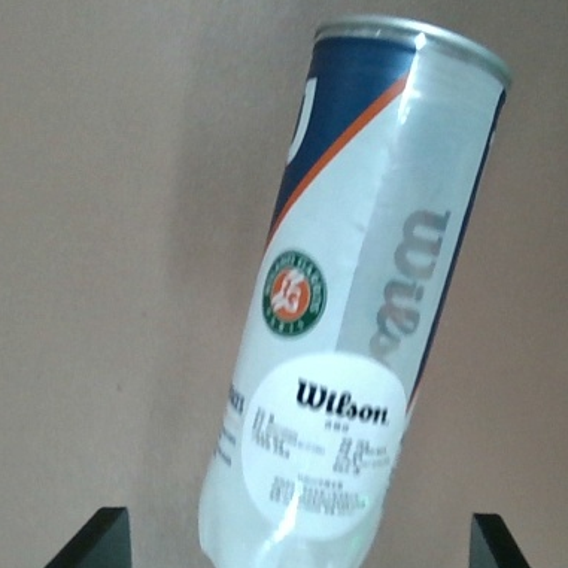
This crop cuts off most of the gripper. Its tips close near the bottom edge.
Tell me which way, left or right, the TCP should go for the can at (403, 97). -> right
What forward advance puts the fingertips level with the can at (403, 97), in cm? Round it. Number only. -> 3
